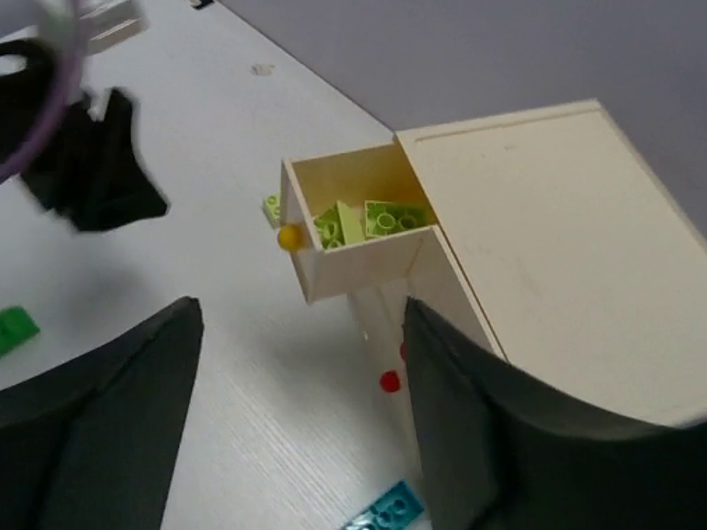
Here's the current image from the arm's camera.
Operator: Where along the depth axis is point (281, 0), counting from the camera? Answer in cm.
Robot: 70.0 cm, roughly.
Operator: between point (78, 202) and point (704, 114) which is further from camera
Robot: Point (704, 114) is deeper.
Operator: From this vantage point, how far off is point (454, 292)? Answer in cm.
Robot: It's about 33.0 cm away.
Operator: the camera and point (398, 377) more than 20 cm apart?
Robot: Yes.
